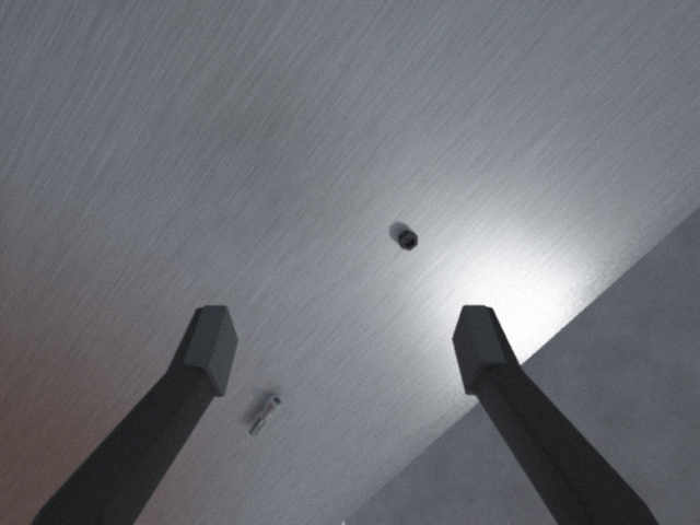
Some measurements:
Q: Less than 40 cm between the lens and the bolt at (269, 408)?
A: yes
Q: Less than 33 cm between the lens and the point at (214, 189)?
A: yes
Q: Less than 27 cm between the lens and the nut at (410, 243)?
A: yes
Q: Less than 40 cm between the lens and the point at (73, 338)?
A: yes
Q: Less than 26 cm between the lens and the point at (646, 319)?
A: no
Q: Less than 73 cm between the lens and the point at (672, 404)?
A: yes
